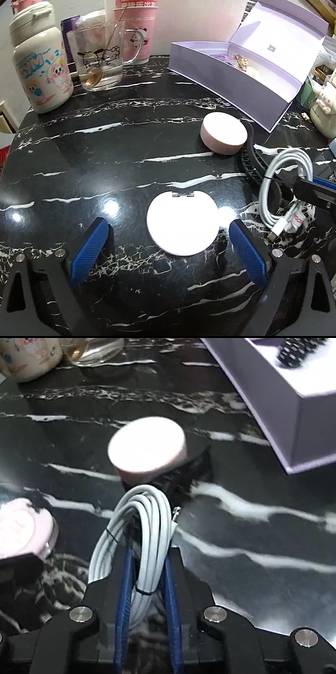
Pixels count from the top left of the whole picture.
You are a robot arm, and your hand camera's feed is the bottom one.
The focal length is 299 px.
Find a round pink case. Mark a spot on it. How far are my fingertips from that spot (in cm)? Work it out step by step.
Where the fingertips would meet: pixel (150, 558), depth ~ 12.9 cm
Round pink case: pixel (147, 448), depth ~ 18.6 cm
Forward = object depth - fingertip depth = 18.6 - 12.9 = 5.7 cm
Right of the fingertips ~ -0.2 cm
Down from the fingertips ~ -5.4 cm
Total distance = sqrt(forward**2 + right**2 + down**2) = sqrt(5.7**2 + (-0.2)**2 + (-5.4)**2) = 7.9 cm
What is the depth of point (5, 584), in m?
0.132
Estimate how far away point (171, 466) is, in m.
0.178
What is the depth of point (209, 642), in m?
0.070
